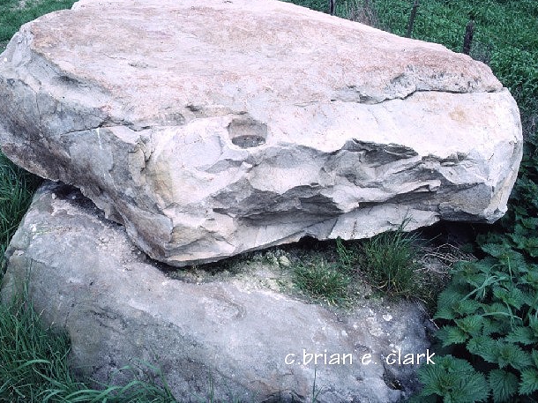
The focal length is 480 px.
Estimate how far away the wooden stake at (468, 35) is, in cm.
492.6
